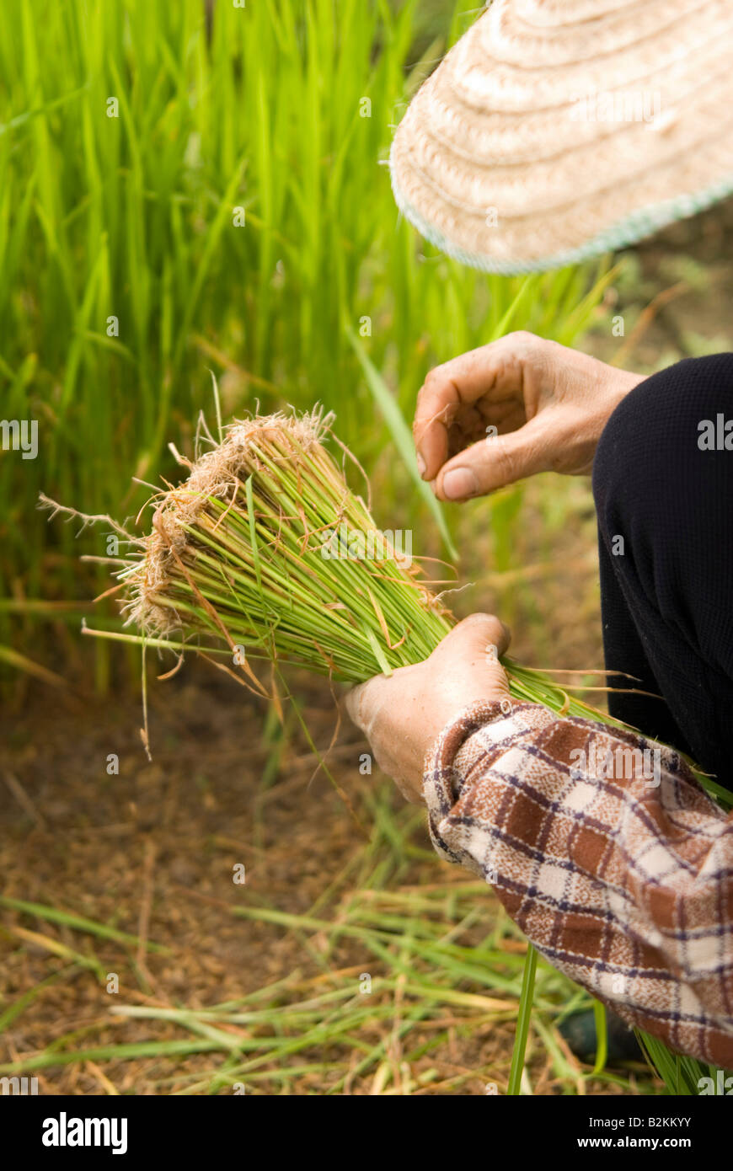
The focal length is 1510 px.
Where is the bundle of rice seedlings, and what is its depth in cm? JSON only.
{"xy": [296, 583], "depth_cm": 84.5}
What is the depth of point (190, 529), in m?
0.813
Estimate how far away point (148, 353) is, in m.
1.064
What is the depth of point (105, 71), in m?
1.007
